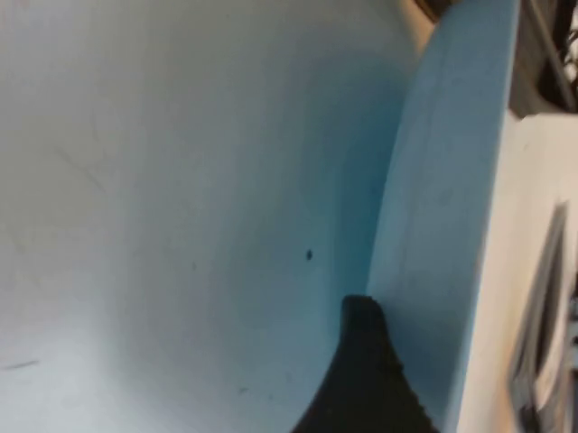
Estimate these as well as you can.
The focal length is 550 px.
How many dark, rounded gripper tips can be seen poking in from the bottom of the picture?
Just one

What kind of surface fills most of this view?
It is a smooth, pale blue surface with a raised, curved side and some dark specks and marks.

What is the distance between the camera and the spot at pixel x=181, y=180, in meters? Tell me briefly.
Estimated at 0.121 meters.

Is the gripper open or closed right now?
Can't tell from this view

